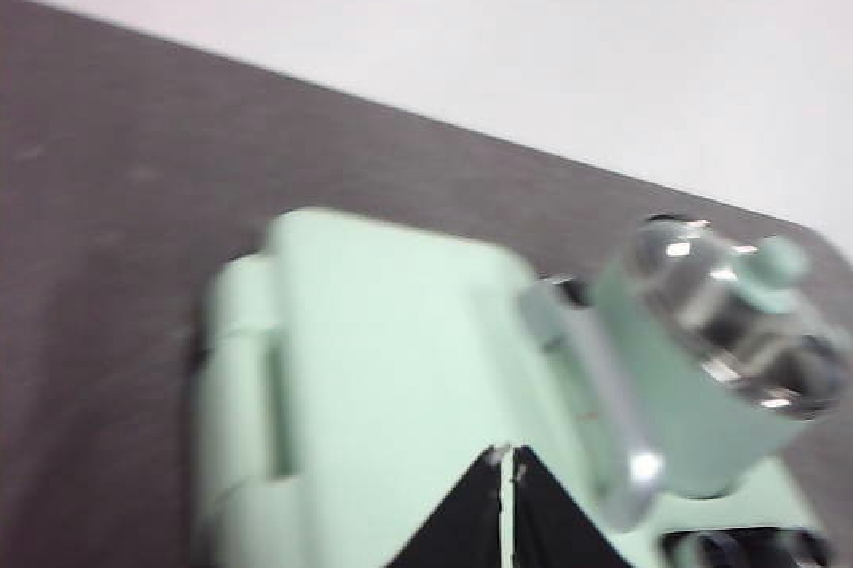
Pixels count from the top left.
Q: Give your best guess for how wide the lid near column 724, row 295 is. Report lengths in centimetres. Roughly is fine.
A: It measures about 15 centimetres.
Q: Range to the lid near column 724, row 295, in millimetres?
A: Estimated at 422 millimetres.
